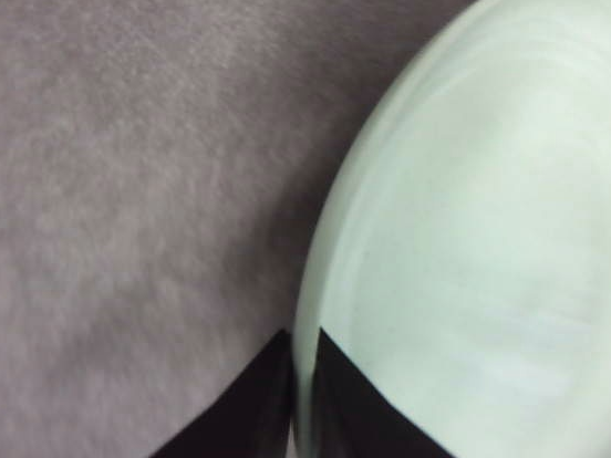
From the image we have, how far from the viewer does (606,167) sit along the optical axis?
0.577ft

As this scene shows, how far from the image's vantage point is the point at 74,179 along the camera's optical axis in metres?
0.145

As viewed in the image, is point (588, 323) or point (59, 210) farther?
point (588, 323)

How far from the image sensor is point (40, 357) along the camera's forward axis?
148mm

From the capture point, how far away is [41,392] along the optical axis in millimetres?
149

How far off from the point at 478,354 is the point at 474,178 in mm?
59

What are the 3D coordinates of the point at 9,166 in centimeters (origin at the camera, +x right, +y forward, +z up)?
(-8.3, 14.0, 1.8)

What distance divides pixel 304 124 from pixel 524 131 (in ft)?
0.229

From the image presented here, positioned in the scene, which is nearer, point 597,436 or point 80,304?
point 80,304

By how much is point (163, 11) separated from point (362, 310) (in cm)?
10.4

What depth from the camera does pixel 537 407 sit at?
0.595ft

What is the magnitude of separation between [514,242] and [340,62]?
82 mm

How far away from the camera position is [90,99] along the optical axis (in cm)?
14.4

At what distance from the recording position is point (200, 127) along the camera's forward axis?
5.94 inches

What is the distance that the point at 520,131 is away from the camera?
0.160m

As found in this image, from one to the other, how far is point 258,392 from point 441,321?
0.086 metres

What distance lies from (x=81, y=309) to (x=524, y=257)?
0.469 ft

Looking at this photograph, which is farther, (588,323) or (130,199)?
(588,323)

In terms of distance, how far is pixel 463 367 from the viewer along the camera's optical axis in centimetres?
16.6

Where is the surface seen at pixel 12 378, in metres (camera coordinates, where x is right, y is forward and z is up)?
(-0.086, 0.147, -0.044)

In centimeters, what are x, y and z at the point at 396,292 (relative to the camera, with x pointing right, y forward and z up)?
(2.7, 14.9, -1.9)
